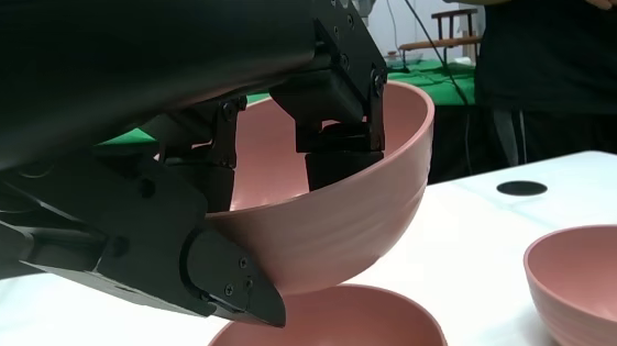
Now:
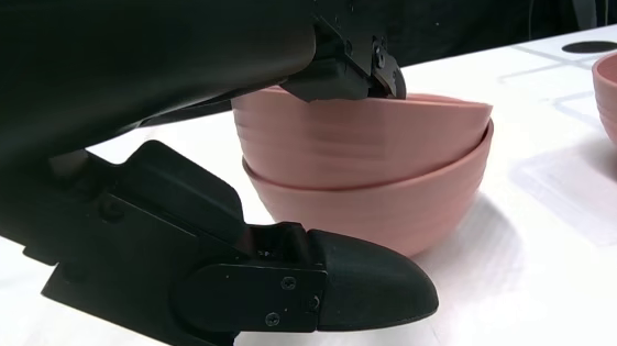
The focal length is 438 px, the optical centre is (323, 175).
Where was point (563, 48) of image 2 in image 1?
[498, 188]
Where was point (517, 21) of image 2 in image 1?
[455, 144]
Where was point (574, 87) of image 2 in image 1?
[511, 238]
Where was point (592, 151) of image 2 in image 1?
[530, 326]
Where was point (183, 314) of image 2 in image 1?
on the gripper
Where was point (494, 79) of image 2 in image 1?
[437, 225]
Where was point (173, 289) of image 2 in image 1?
on the gripper
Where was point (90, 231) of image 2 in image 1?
on the gripper
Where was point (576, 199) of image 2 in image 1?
out of view
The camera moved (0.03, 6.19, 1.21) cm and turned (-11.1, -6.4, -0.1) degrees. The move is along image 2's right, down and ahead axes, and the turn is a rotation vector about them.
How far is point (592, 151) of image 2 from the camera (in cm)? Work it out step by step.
Same point in image 1: (530, 326)
Lens distortion: small
Without the rotation = (530, 326) rotated by (11.1, 6.4, 0.1) degrees = (581, 242)
Disparity in y = 242 - 151 = 91 px
Pixels from centre = 242 - 175 = 67 px
Depth = (focal length * move down - pixels from centre * move ahead) / disparity = (438 * 6.19 - 67 * 1.21) / 91 = (2711.22 - 81.07) / 91 = 2630.15 / 91 = 28.9 cm
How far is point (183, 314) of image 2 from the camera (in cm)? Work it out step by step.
Same point in image 1: it moves with the camera, so can't triangulate
Estimated depth: about 9.2 cm
